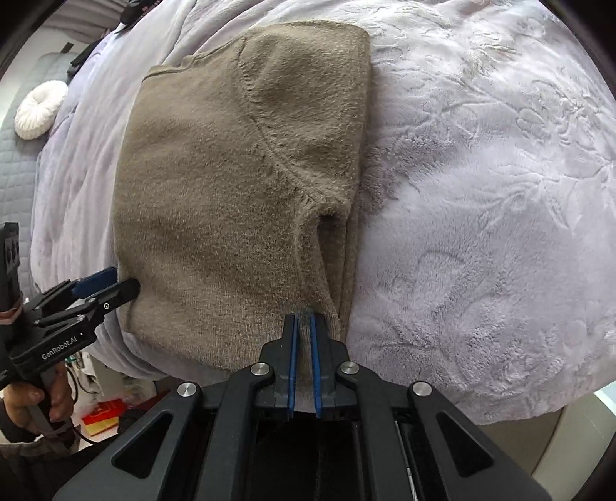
Prompt: Please estimate how far the surface at (380,389) lies from the surface at (402,419).
Response: 1.5 cm

Prompt: The surface at (380,389) — depth?
Response: 6.7 cm

Prompt: How far is the surface at (231,294) from me, looking through this camera?
Response: 13.7 cm

Prompt: In this picture, how far from the camera is the surface at (368,164)?
Response: 12.5 cm

